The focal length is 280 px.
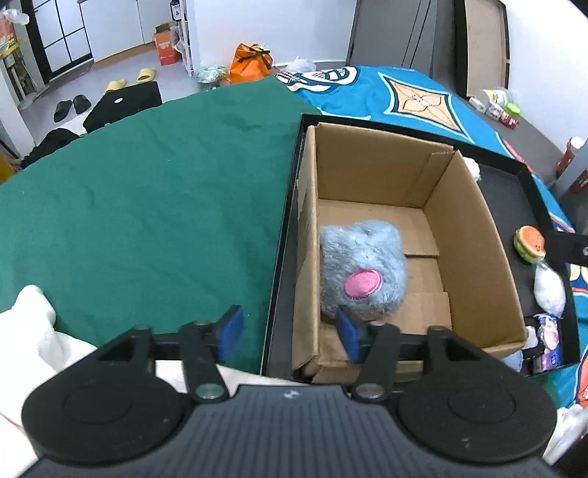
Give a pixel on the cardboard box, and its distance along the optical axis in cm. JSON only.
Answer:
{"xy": [474, 250], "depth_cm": 18.9}

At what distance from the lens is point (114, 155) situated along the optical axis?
33.6 cm

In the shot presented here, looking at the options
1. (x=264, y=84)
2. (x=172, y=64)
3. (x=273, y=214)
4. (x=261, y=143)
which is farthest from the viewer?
(x=172, y=64)

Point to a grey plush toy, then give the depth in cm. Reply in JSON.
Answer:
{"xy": [362, 272], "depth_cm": 16.3}

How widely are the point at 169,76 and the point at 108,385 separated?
5.870 feet

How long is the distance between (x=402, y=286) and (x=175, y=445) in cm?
15.7

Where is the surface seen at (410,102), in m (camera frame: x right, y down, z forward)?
(0.235, -0.278, 0.440)

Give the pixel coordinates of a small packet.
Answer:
(549, 336)

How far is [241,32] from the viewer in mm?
1015

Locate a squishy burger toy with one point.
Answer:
(529, 243)

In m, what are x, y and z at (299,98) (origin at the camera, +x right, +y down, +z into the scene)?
(0.017, -0.248, 0.415)

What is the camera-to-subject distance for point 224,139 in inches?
13.90

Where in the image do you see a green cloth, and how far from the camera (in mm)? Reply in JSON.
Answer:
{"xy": [147, 206], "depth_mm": 291}

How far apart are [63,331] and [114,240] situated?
0.397 ft

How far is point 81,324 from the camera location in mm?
210

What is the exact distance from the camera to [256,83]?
440mm

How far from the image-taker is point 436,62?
53.5 cm

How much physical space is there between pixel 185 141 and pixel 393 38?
1.28m

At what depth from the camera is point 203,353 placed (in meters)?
0.08

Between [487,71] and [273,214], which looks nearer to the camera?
[273,214]

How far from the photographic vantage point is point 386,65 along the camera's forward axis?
1.14m

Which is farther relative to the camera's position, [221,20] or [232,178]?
[221,20]
